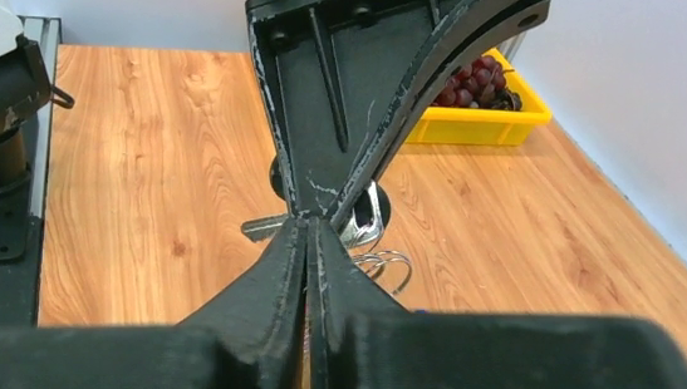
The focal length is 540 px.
Checking: how far is the surface at [290, 287] from my camera right now?
(A) 140 mm (B) 203 mm (C) 97 mm
=> C
Looking at this photo, is the surface at [381, 215] or the surface at [54, 137] farther from where the picture was taken?
(A) the surface at [54, 137] (B) the surface at [381, 215]
=> A
What's the as-the-crow-flies distance from the surface at [560, 218] to the surface at [54, 137]?
(A) 202 mm (B) 289 mm (C) 414 mm (D) 593 mm
=> D
Please tell me the depth of the surface at [560, 218] as seen from the camera.
(A) 680 mm (B) 328 mm
=> A
Let me know the depth of the surface at [670, 77].
(A) 1133 mm (B) 713 mm (C) 1799 mm (D) 2857 mm
=> B
Tell me the distance between the camera and the surface at [346, 264].
(A) 14 mm (B) 110 mm (C) 28 mm (D) 56 mm
=> B
Does the surface at [436, 147] fall at a range of less than 320 mm from the camera?
(A) No (B) Yes
=> A
